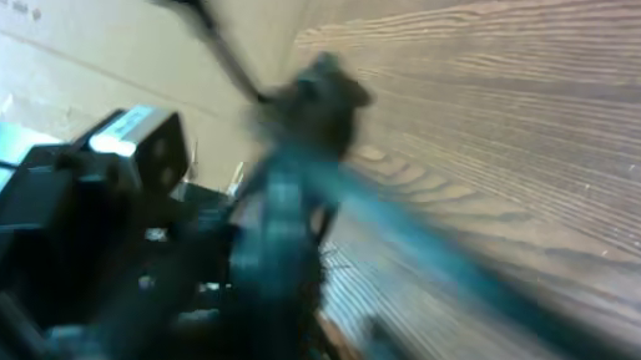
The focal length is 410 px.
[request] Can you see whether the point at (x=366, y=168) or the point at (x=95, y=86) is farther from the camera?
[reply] The point at (x=95, y=86).
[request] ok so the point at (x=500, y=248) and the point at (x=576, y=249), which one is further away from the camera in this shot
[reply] The point at (x=500, y=248).
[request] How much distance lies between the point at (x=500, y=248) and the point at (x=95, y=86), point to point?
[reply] 28.3in.
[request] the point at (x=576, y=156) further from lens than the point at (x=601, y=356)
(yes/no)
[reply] Yes.
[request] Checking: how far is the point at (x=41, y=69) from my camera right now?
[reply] 26.6in.
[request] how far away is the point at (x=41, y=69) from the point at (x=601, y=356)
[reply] 32.9in.
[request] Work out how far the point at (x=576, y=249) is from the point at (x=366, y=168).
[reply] 9.7in.
